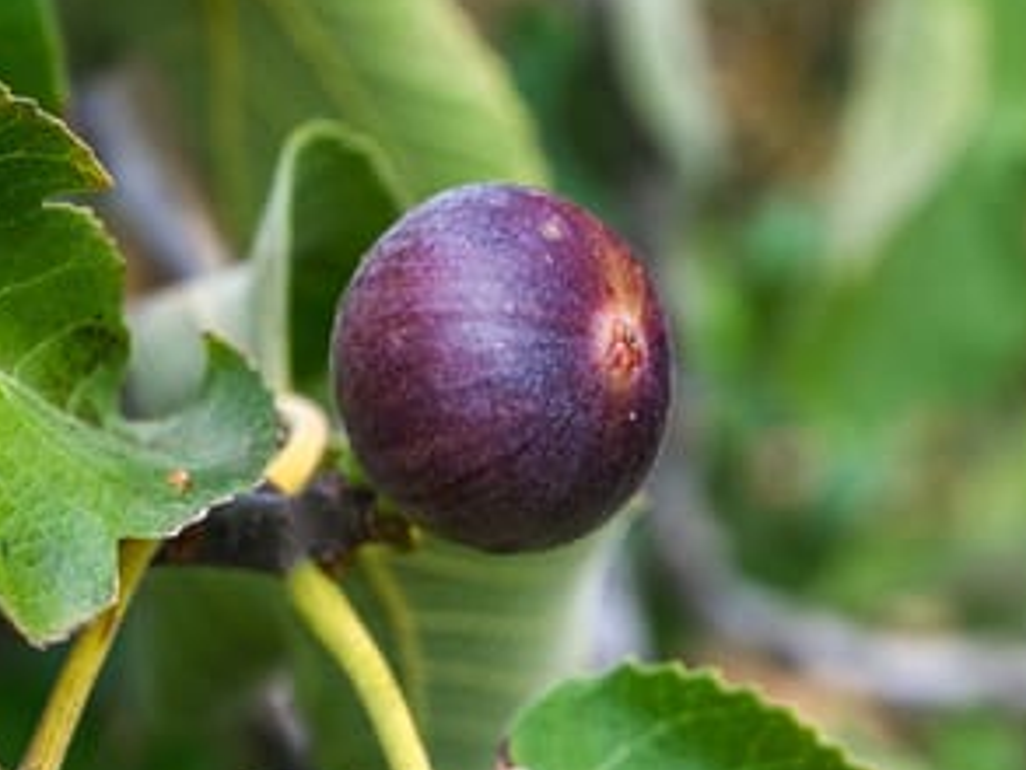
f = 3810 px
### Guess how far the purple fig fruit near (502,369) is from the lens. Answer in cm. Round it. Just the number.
43

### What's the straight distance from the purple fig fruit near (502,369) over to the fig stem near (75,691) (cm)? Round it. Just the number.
6

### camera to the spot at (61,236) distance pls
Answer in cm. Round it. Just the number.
44

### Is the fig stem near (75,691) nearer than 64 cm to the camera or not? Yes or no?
yes

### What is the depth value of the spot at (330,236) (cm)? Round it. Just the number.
50

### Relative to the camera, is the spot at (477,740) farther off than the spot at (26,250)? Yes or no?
yes

